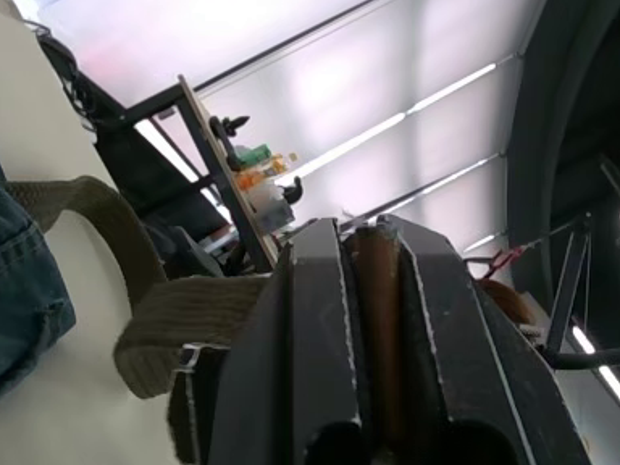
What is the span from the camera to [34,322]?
0.279m

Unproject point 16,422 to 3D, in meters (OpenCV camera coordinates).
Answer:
(-0.121, 0.078, 0.265)

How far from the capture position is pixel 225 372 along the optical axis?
0.068 m

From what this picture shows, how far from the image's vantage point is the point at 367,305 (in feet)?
0.257

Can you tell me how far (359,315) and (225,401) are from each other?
1.8 cm

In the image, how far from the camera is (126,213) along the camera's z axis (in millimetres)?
488

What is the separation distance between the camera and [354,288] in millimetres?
79

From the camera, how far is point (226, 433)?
0.207 ft

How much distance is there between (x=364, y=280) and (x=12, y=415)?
235 mm

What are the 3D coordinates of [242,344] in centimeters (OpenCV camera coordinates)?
(-0.7, 1.2, 7.1)

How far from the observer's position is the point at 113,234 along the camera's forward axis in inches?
19.03

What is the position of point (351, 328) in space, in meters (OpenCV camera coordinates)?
(0.004, 0.010, 0.070)

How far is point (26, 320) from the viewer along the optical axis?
0.273 m

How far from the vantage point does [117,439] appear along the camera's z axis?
0.335m
